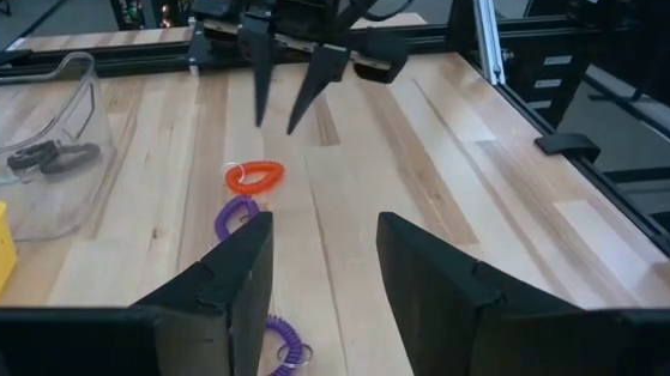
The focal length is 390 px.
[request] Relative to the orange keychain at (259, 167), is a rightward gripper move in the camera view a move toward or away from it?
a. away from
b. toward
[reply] a
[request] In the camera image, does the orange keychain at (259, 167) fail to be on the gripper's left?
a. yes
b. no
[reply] b
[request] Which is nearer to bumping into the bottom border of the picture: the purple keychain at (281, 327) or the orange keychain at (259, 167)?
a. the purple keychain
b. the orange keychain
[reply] a
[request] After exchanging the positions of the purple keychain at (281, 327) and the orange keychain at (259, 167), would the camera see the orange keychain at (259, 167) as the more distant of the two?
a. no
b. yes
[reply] a
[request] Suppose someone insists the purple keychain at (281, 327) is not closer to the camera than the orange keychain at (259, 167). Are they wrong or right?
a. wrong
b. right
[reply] a
